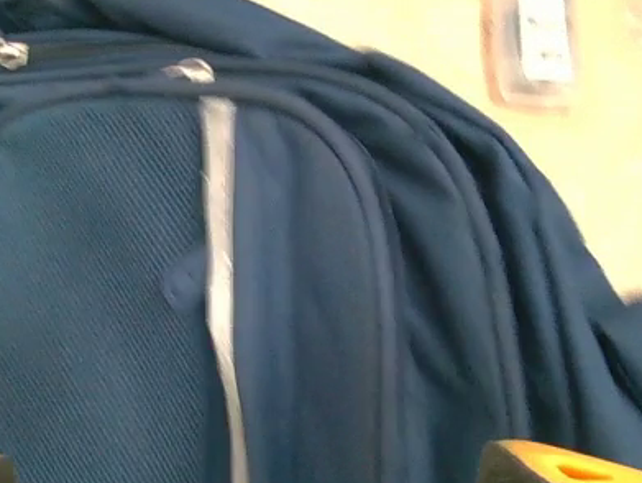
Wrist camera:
Prompt: Work out how far pixel (142,20) is from pixel (521,455). In cm, please. Roughly is fine. Number only.
Response: 17

Prompt: Where along the depth axis is pixel (639,273), counting from the camera? In cm, please. Roughly is fine. Number only.
Response: 34

Prompt: Can you tell how far pixel (380,30) is from the camera? In cm, please. Roughly is fine. Number only.
Response: 43

Prompt: Quick one: pixel (606,245) nearer the lens than pixel (142,20)? (yes/no)
Response: no

Prompt: Depth of pixel (404,23) from the viewer? In cm, please. Roughly is fine. Number only.
Response: 43

